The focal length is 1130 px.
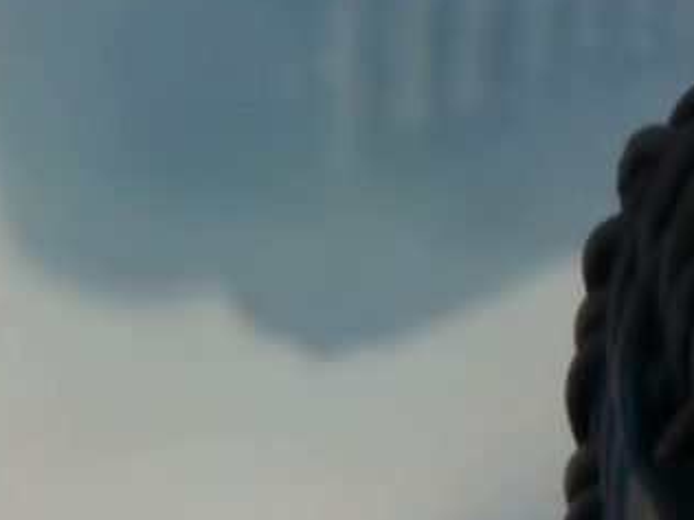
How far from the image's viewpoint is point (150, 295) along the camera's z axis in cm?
21.6

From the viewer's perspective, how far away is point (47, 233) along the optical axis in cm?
19.5

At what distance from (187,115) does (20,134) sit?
0.099 ft

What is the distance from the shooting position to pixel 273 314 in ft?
0.773

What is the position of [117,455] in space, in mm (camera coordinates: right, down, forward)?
(-47, 39, 232)

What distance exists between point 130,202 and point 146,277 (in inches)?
0.69

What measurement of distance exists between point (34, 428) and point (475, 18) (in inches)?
4.56

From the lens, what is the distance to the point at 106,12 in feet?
0.591

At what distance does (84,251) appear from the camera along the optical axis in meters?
0.202

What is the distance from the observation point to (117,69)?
0.612ft

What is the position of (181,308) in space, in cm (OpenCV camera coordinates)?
(-3.2, 0.9, 22.2)

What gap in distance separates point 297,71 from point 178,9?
0.027 metres

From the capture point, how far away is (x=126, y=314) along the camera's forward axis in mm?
214

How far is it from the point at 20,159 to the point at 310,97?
0.180 feet

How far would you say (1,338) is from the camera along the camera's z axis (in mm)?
202

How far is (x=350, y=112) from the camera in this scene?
8.53 inches

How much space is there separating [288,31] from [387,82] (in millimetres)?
27

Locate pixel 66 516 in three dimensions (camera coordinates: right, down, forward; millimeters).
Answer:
(-57, 52, 233)
